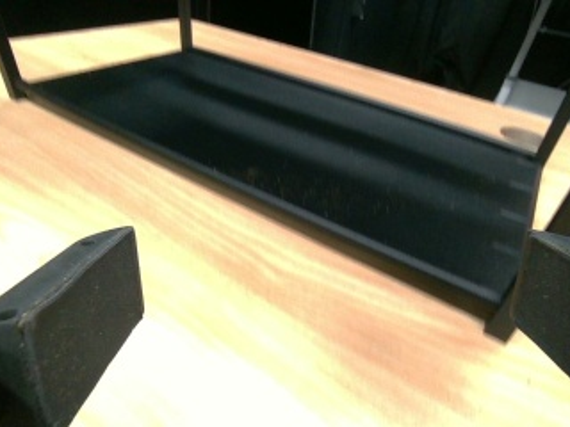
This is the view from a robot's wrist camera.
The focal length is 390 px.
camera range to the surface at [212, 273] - 221 mm
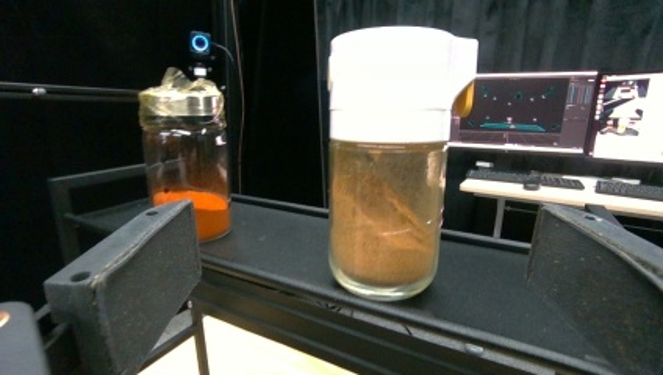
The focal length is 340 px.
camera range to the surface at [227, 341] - 560 mm
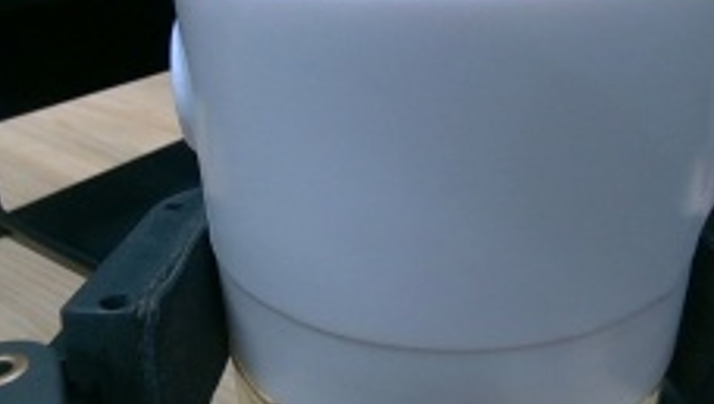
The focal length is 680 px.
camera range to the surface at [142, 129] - 558 mm
